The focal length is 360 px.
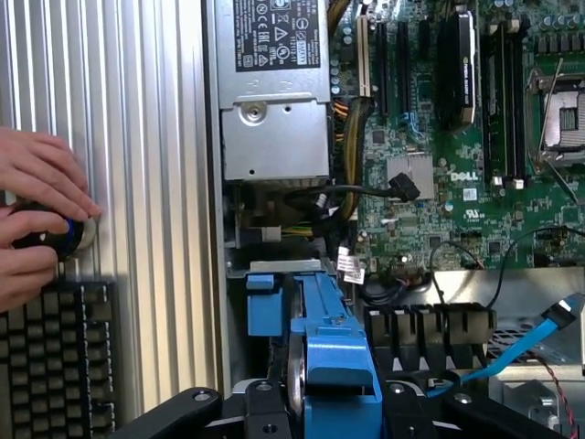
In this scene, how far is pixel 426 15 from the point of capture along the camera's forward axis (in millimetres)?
351

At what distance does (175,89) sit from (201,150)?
7.3 centimetres

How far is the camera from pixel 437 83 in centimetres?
34.5

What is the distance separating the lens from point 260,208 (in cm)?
28.6

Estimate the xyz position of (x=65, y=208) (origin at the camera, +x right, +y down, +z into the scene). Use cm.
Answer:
(-21.7, -1.5, 34.2)

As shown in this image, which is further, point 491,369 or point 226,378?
point 491,369

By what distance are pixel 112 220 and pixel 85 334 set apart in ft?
0.396

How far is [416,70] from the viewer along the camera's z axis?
35.4cm

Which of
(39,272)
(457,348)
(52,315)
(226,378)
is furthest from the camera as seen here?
(52,315)

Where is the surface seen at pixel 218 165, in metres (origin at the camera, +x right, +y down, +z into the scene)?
(-0.043, -0.035, 0.214)

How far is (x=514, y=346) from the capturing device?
240mm

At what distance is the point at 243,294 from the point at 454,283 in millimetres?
242

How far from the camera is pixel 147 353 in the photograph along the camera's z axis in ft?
1.295

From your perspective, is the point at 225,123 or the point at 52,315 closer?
the point at 225,123

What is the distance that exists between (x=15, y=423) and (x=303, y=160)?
16.06 inches

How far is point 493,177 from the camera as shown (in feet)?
1.106

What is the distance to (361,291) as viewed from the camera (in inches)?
14.07

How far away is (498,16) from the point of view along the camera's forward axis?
34.5 centimetres

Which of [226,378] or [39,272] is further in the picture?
[39,272]

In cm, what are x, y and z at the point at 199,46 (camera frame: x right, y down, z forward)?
(-9.9, -19.1, 38.5)

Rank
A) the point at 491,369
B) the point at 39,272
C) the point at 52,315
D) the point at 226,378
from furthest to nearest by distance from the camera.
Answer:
the point at 52,315 > the point at 39,272 > the point at 491,369 > the point at 226,378

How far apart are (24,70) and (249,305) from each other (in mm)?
388

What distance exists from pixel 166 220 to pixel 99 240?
0.080 m
